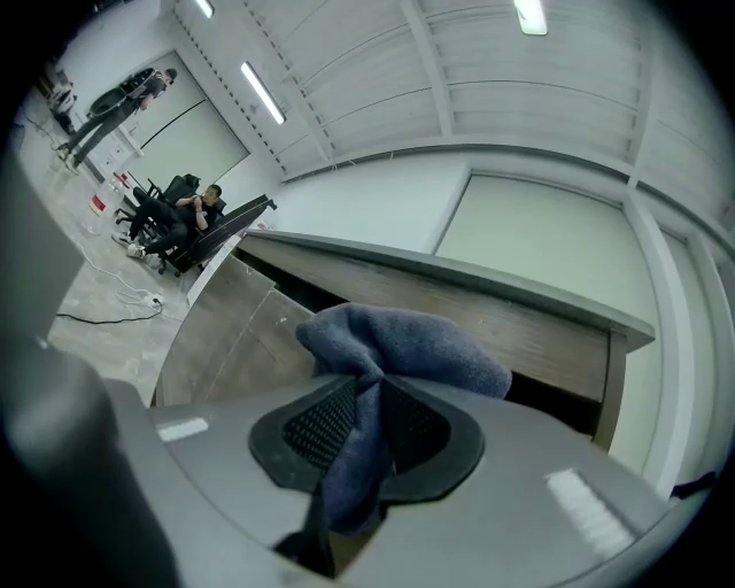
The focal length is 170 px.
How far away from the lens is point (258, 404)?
57 mm

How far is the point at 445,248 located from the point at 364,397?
1.084 m

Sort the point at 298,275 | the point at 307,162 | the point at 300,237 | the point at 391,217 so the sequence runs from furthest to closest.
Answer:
the point at 307,162 > the point at 391,217 > the point at 300,237 > the point at 298,275

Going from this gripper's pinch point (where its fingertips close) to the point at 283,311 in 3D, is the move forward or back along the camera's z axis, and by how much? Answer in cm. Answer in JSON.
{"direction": "forward", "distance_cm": 9.3}

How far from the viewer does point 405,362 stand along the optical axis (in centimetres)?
9.4

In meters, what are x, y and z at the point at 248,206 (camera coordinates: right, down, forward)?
(-1.815, -1.250, 2.024)

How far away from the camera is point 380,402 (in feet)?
0.319

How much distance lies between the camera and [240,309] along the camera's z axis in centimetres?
24.7

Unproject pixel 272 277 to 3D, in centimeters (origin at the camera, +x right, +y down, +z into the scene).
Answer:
(-16.6, -2.5, 25.9)

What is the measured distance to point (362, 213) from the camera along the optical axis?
51.18 inches

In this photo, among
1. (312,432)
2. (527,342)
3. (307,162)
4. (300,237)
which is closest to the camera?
(312,432)

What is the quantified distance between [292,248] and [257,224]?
1667 mm

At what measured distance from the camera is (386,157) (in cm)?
182.4

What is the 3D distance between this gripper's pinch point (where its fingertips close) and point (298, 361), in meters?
0.083

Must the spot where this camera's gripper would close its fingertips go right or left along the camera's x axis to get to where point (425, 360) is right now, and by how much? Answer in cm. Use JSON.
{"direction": "right", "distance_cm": 3.6}

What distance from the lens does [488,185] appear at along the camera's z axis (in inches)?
46.56

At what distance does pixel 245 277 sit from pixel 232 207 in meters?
3.631

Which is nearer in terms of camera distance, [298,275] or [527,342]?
[527,342]

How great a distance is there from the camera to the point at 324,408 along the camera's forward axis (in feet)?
0.235

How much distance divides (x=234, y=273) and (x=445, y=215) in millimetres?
1145

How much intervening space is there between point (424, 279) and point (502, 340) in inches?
3.08

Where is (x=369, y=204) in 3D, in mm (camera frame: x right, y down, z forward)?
(-38, -720, 1330)

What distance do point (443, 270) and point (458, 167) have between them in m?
1.660

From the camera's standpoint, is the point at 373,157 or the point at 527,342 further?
the point at 373,157

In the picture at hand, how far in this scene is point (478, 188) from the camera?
120.3 centimetres

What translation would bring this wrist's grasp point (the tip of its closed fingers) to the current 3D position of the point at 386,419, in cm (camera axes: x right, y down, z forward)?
(1.5, 2.9, -1.1)

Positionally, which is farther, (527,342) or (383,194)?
(383,194)
